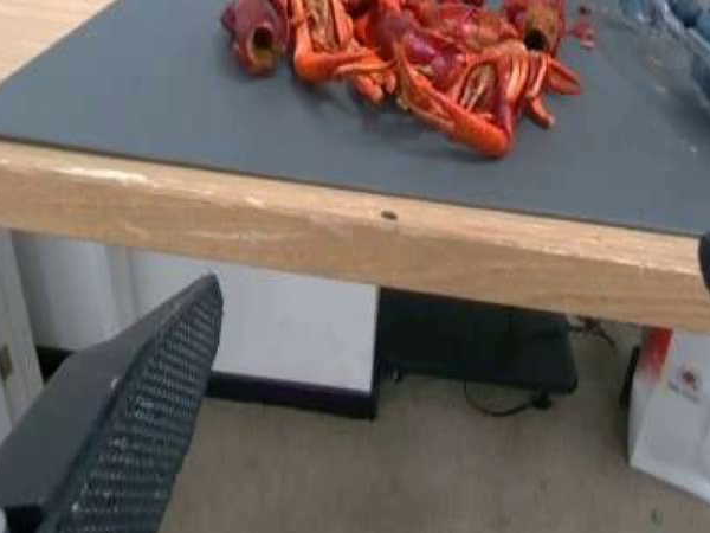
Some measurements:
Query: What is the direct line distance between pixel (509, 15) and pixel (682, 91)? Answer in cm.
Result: 11.4 cm.
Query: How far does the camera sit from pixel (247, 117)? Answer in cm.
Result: 26.5 cm.
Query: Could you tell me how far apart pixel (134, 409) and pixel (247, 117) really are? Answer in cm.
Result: 18.9 cm.
